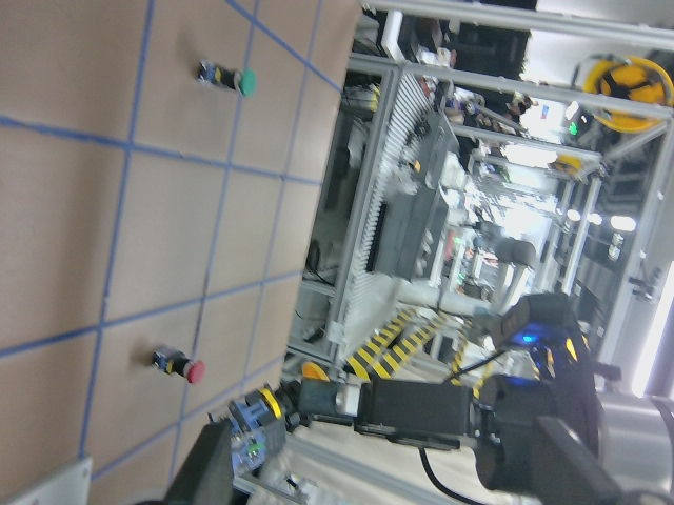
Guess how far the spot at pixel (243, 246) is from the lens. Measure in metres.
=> 0.981 m
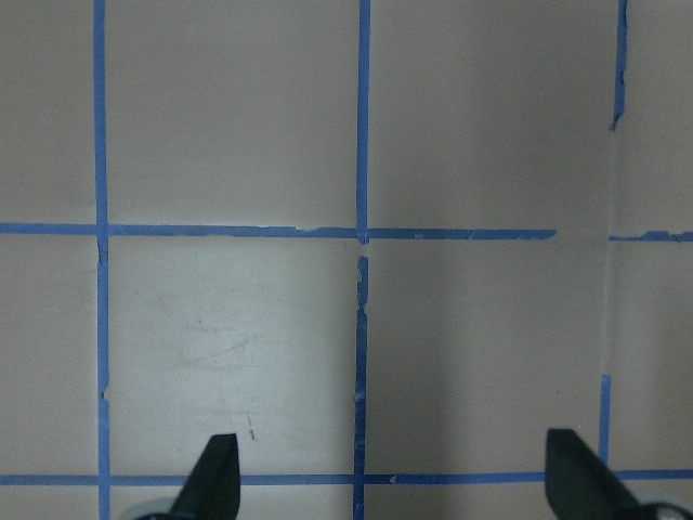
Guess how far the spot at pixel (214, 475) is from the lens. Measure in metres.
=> 0.122 m
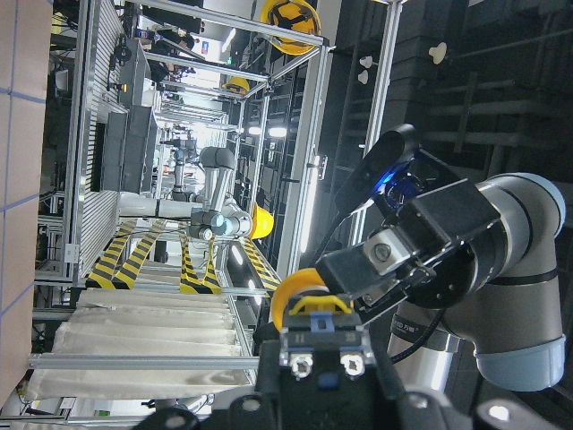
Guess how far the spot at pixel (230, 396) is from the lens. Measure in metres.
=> 0.112 m
